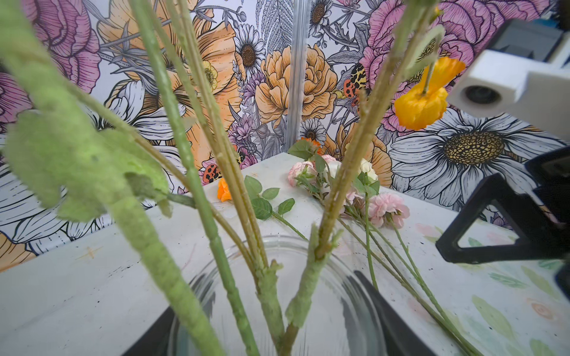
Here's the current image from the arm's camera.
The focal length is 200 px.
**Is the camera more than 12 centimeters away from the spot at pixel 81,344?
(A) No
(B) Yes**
(B)

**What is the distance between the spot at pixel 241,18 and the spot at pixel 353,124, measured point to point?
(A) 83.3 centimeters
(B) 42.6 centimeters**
(B)

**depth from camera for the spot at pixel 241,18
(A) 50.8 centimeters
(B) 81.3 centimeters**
(A)

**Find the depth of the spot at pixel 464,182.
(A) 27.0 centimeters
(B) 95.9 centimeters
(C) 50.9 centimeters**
(C)

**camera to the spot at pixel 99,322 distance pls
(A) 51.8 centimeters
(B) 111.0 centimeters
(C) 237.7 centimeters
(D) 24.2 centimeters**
(D)

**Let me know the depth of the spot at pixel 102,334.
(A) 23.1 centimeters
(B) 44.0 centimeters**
(A)

